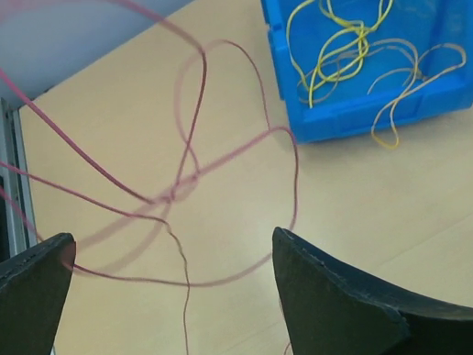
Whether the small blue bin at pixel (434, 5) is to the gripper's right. yes
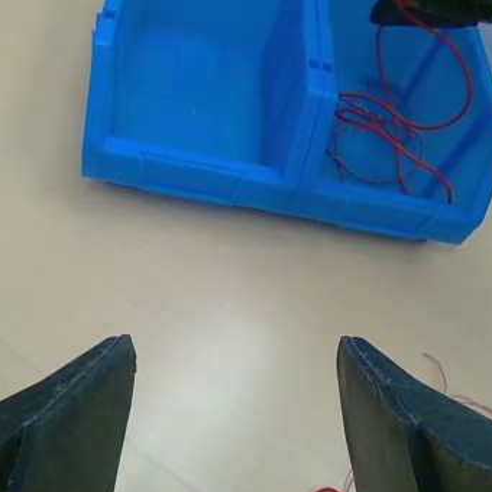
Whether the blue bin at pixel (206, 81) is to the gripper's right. no
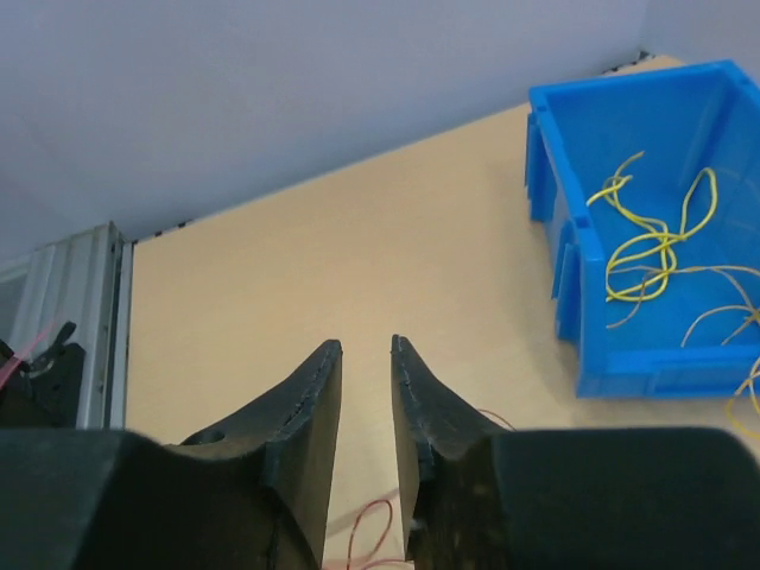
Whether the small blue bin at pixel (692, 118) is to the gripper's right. yes
